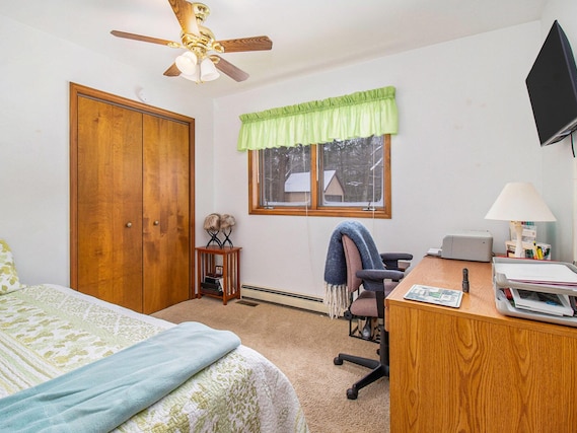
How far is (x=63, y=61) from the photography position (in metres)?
2.35

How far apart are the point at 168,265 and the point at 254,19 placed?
8.24 ft

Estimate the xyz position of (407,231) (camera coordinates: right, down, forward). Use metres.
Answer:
(1.08, 0.14, 2.76)

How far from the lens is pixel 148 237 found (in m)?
3.03

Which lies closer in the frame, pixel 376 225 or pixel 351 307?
pixel 351 307

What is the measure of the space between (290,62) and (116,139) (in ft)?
5.93

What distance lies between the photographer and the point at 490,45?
2431mm

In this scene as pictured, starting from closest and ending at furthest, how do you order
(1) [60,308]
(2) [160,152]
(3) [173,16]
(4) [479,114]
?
(1) [60,308] < (3) [173,16] < (4) [479,114] < (2) [160,152]

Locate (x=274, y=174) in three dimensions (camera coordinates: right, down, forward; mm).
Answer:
(-173, -490, 3498)

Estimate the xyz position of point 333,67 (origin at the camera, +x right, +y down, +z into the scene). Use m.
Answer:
(0.44, -1.49, 2.99)

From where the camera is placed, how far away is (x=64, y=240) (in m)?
2.38

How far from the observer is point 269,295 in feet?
11.3

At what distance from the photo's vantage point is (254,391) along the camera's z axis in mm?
1089

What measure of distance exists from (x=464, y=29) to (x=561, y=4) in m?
0.64

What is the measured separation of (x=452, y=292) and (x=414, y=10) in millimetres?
1947

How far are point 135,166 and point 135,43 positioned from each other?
1087 mm

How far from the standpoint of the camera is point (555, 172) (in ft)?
6.77

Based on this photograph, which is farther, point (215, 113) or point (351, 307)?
point (215, 113)

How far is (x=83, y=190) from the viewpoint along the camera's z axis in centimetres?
249

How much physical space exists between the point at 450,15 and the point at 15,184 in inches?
134

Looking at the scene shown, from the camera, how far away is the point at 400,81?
9.03ft

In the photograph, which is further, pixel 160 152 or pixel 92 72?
pixel 160 152

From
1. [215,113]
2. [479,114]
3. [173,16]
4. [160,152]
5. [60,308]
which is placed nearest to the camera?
[60,308]
